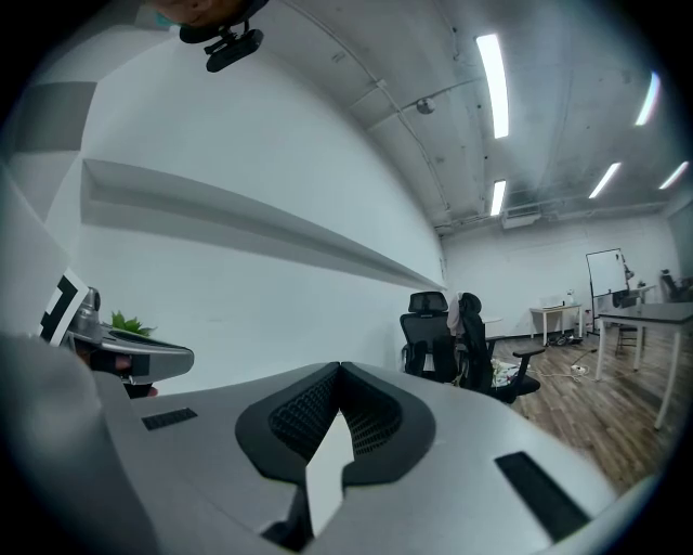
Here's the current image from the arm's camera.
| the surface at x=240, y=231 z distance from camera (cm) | 61.2 |
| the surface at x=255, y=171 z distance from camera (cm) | 51.9 |
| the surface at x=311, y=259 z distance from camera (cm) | 88.8 |
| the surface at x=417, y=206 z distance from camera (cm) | 258.8 |
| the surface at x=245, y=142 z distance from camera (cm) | 48.5 |
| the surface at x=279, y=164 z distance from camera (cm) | 60.9 |
